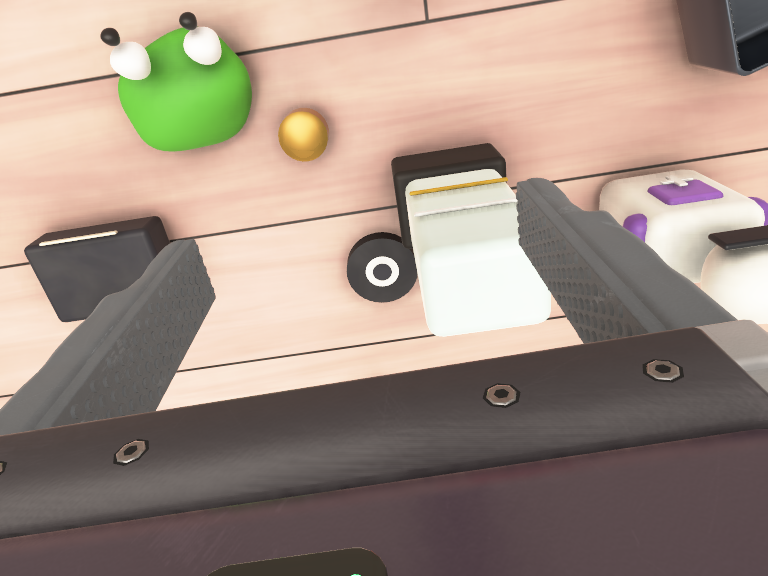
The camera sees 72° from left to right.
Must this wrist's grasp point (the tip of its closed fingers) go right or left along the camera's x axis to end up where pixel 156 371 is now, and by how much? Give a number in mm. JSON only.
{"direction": "left", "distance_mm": 53}

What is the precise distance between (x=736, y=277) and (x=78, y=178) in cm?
45.8

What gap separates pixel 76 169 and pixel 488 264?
1.108ft

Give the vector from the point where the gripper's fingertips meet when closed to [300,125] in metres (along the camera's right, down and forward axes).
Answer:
(-0.051, -0.100, 0.192)

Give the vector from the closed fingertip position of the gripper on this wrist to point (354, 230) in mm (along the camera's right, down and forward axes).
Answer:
(-16, -32, 254)

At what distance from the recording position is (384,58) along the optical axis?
378 mm

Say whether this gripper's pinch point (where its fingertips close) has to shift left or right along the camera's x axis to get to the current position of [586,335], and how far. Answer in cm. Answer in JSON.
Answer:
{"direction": "right", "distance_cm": 5.7}

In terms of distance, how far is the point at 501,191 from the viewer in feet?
1.035

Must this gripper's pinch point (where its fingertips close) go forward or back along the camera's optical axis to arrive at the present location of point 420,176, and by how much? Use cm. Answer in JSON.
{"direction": "forward", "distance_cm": 18.3}

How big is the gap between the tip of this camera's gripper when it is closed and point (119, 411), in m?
0.094

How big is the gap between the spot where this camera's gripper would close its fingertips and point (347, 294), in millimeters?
285

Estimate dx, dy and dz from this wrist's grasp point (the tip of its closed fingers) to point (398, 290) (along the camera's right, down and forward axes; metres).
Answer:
(0.021, 0.018, 0.266)

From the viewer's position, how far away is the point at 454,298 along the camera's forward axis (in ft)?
0.870

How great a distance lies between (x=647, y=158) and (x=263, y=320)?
350 millimetres

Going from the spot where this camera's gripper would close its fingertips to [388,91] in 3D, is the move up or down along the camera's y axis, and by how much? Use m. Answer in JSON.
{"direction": "up", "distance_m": 0.129}

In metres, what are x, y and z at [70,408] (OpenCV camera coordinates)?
(-0.063, 0.024, 0.106)

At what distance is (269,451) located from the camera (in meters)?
0.067

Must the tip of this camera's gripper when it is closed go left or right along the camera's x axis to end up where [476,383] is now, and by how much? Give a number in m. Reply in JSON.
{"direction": "right", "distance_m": 0.021}

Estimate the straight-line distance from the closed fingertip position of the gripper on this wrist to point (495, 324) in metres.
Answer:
0.116

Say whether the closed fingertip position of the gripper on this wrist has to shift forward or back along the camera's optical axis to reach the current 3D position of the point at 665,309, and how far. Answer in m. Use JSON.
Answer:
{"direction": "back", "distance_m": 0.089}
